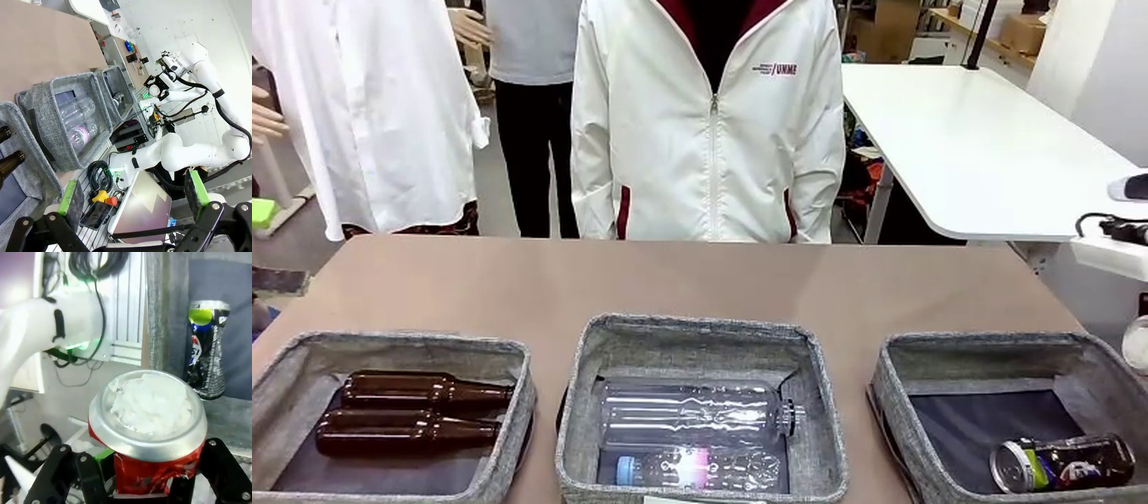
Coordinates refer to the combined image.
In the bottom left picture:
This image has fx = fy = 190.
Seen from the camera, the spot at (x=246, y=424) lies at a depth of 0.257m.
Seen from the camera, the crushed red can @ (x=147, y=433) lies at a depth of 0.085m.
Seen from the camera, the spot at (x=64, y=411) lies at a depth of 1.772m.
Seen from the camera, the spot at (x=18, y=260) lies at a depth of 0.456m.
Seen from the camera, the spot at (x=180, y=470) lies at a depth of 0.083m.
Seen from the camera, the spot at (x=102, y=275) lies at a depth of 0.418m.
